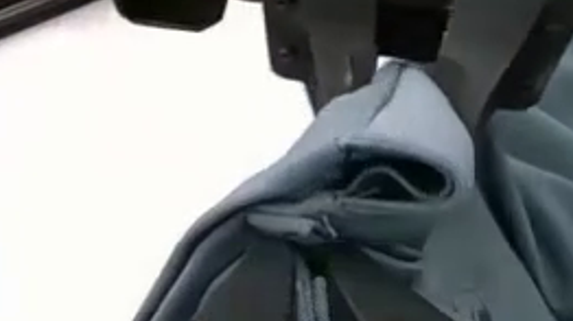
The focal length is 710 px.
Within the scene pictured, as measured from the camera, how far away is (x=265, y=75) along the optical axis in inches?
18.03

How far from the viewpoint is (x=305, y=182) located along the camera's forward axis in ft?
0.352

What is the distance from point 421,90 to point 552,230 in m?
0.141

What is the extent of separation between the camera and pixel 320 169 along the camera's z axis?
108 millimetres

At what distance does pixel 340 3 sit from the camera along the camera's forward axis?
0.177 m

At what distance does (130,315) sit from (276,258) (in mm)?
238

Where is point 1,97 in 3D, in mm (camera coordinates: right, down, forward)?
(-211, -47, 508)

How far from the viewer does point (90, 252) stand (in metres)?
0.356

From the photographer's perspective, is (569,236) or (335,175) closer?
(335,175)

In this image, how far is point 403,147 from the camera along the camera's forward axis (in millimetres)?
109

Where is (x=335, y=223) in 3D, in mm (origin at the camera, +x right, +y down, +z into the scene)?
(7, 9, 103)

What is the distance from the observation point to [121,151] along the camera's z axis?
42.3cm

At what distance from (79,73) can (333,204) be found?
17.54 inches

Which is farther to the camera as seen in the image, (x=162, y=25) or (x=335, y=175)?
(x=162, y=25)

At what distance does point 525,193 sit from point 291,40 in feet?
0.370

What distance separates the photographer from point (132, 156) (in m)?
0.416

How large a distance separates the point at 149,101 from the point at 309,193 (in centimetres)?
37.0

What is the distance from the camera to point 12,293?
0.341 m

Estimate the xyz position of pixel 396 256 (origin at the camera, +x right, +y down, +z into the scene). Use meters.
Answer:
(0.016, 0.014, 0.104)
